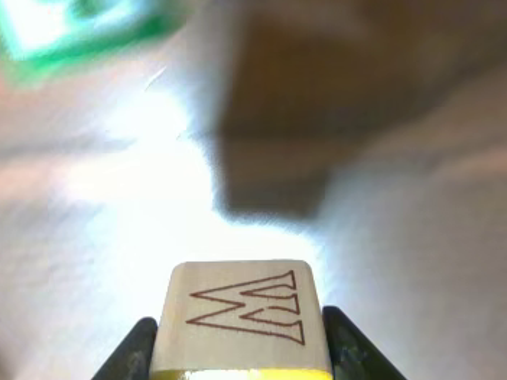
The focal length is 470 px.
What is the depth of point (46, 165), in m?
0.128
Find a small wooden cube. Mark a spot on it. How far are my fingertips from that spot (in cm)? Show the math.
Where the fingertips would meet: pixel (227, 352), depth ≈ 9.5 cm
Small wooden cube: pixel (240, 372), depth ≈ 7.6 cm
Forward = object depth − fingertip depth = 7.6 − 9.5 = -1.9 cm
Right of the fingertips ≈ 0.2 cm
Down from the fingertips ≈ -0.4 cm
Straight-line distance = √(forward² + right² + down²) = √((-1.9)² + 0.2² + (-0.4)²) = 2.0 cm
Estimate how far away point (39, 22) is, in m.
0.076
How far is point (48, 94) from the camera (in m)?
0.117
